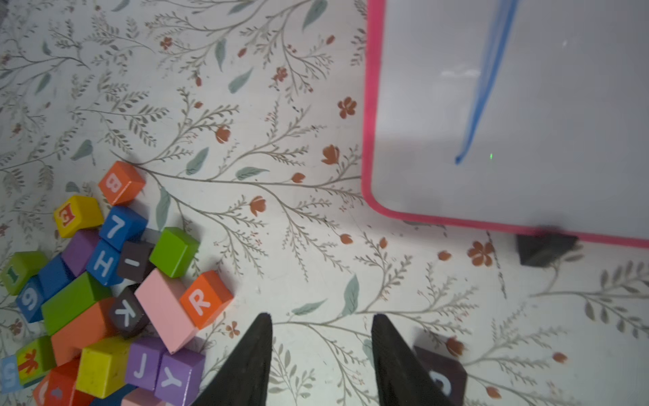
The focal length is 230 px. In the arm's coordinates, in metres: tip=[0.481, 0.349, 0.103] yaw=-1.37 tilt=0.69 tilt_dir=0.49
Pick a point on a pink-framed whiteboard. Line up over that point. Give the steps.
Pink-framed whiteboard: pixel (561, 122)
Spot straight below the gripper: (347, 293)
Offset right in the picture ≈ 0.097 m
Offset up in the picture ≈ 0.077 m
Picture right, in the arm's axes = (cos(yaw), sin(yaw)) = (cos(-1.37), sin(-1.37)) = (0.199, -0.980)
Picture up, in the arm's axes = (-sin(yaw), cos(yaw)) = (0.980, 0.199)
Move = offset right * picture right + offset up * picture up = 0.097 * (0.199, -0.980) + 0.077 * (0.980, 0.199) = (0.095, -0.080) m
Target = tip + move = (0.481, 0.349) + (0.095, -0.080) = (0.576, 0.269) m
Distance to move = sqrt(0.095^2 + (-0.080)^2) = 0.124 m
Already lined up (within 0.02 m)? 0.124 >= 0.02, so no
